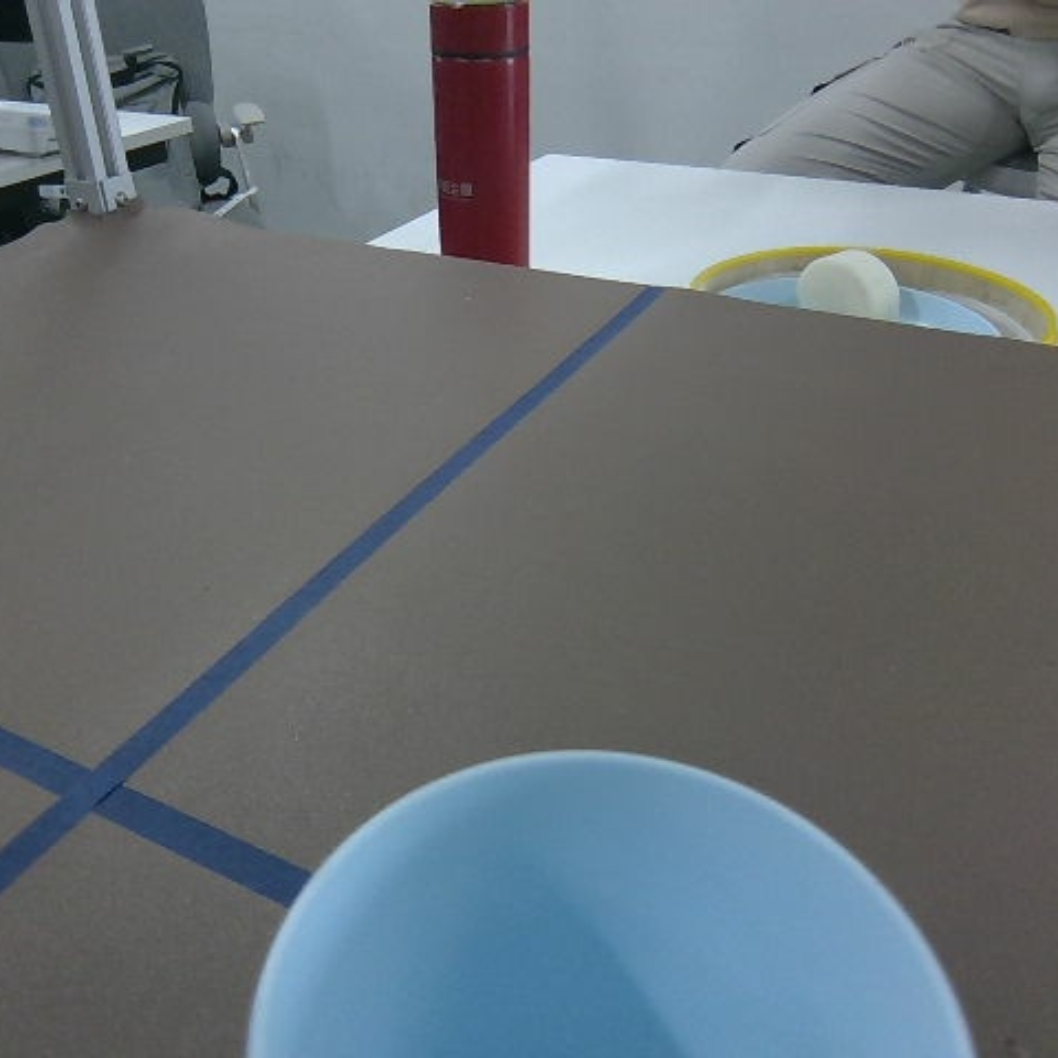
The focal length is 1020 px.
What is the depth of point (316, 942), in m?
0.12
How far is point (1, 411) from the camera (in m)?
0.45
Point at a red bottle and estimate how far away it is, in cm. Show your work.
Location: (483, 128)
Edge pixels: (435, 133), (530, 133)
Size in the image = 530 - 435 = 95 px
Actual size ≈ 6.2 cm
Distance = focal length * actual size / size in the image = 1020 * 6.2 / 95 = 66.6 cm
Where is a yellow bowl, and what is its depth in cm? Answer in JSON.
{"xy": [990, 294], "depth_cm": 66.3}
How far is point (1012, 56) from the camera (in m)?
1.25
